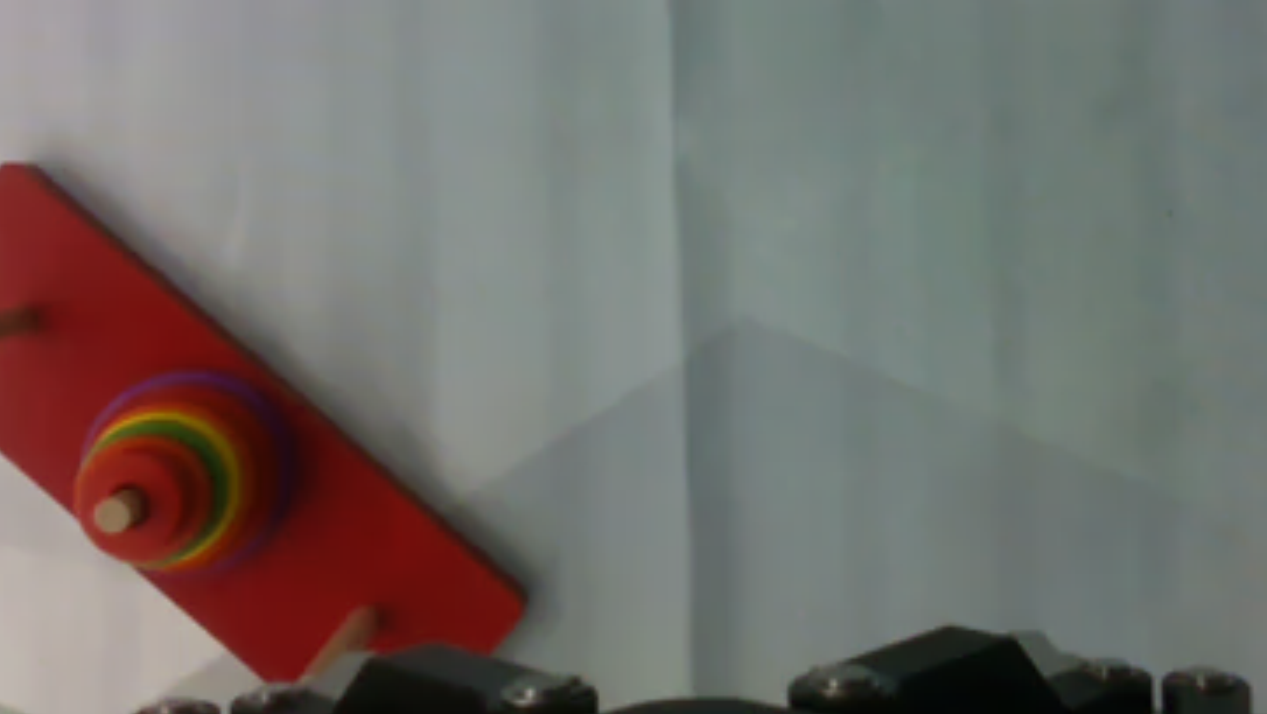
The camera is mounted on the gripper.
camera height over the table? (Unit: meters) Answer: Roughly 0.426 meters
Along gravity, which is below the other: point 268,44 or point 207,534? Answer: Point 268,44
